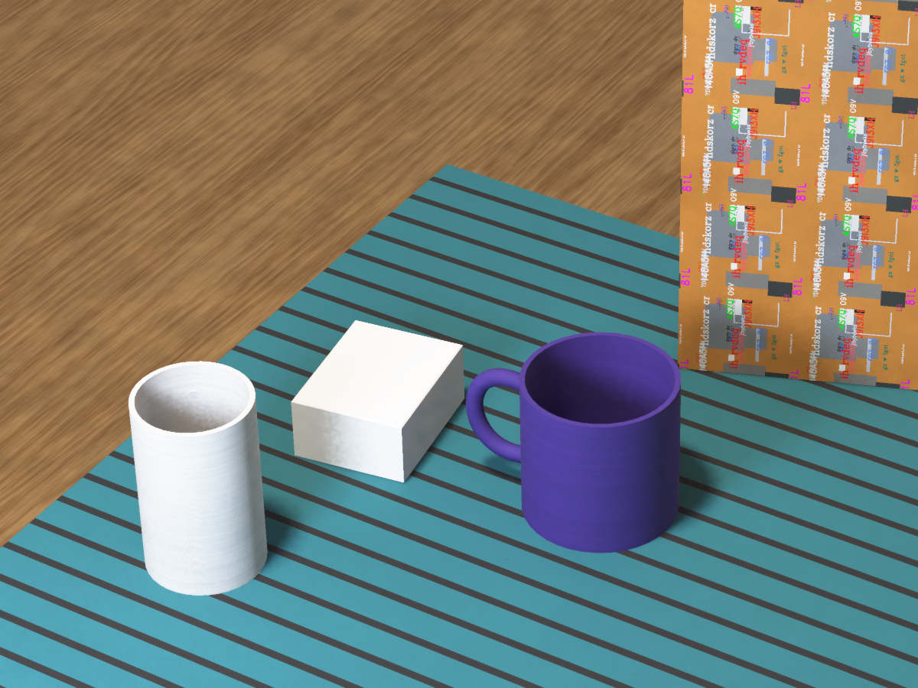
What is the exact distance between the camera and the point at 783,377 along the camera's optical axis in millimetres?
1950

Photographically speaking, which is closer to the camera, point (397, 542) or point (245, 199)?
point (397, 542)

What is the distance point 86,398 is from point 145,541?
1.666 m

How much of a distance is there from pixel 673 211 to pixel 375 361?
1.839m

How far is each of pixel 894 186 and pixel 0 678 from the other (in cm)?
56.4

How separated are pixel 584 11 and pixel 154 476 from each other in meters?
2.393

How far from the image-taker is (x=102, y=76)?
13.084ft

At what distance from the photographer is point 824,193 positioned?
1871 mm

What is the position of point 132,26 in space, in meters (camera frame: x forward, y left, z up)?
(4.085, 0.401, 0.391)

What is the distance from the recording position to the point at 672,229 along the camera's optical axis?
3687 millimetres

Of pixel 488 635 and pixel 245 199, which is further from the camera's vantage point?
pixel 245 199

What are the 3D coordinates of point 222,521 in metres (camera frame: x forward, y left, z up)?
(1.777, 0.126, -0.095)

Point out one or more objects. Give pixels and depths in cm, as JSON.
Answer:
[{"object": "mug", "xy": [199, 477], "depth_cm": 175.6}]

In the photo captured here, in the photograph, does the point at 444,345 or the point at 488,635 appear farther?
the point at 444,345

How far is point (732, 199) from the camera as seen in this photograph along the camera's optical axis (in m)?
1.885

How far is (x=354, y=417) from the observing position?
186.6 centimetres

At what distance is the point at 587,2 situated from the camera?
410.4 cm

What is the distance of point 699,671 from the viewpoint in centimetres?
174.1
